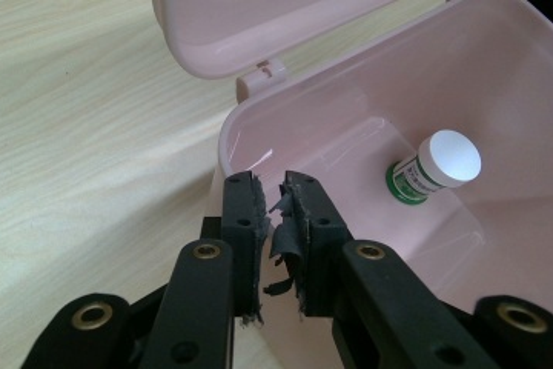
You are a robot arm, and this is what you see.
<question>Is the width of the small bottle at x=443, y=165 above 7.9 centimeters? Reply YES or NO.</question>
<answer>NO.</answer>
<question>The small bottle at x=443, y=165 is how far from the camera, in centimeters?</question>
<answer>About 22.7 centimeters.</answer>
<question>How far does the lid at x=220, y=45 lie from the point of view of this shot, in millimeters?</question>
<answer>About 125 millimeters.</answer>
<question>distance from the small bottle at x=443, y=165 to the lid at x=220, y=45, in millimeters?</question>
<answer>About 182 millimeters.</answer>
